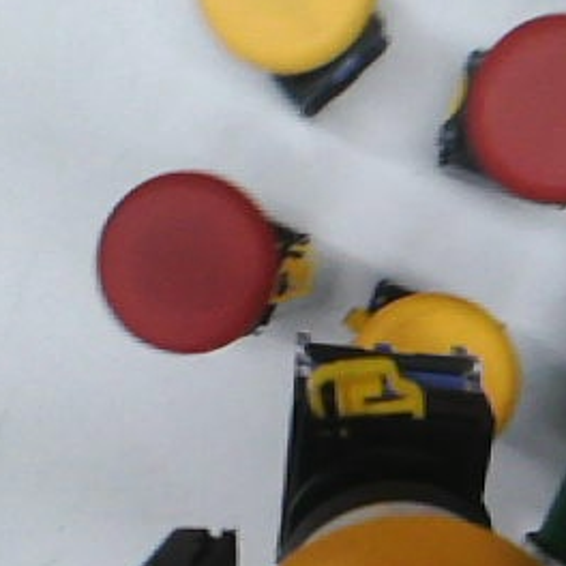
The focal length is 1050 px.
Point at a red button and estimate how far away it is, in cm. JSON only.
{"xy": [187, 249], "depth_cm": 22.2}
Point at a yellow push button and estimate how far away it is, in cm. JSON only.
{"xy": [421, 324], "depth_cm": 22.4}
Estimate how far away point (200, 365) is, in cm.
30.1
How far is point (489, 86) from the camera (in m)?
0.218
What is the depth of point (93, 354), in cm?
30.1
